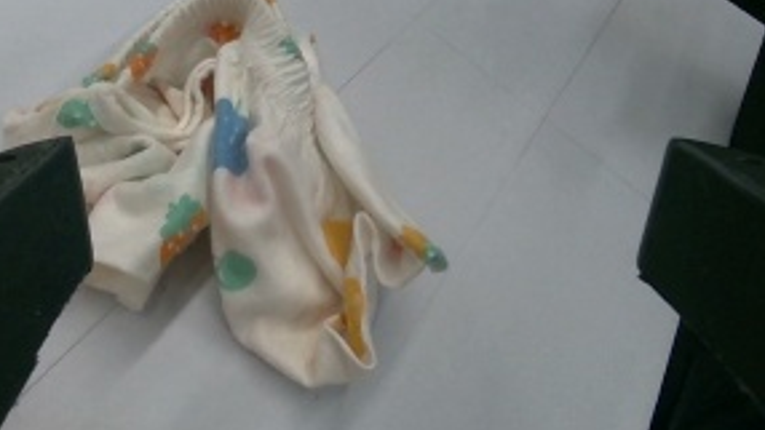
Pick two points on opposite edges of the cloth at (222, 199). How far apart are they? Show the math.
Real span ≈ 14.8 cm
Edges: (125, 43), (337, 384)
Span in pixels = √((337 − 125)² + (384 − 43)²) = 402 px
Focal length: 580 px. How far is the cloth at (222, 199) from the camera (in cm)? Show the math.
Depth = focal length × real span / span in pixels = 580 × 14.8 / 402 = 21.4 cm
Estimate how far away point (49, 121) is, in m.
0.202
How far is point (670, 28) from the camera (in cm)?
41.1
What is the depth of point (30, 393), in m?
0.181
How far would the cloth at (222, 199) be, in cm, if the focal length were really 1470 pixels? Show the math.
Depth = focal length × real span / span in pixels = 1470 × 14.8 / 402 = 54.1 cm
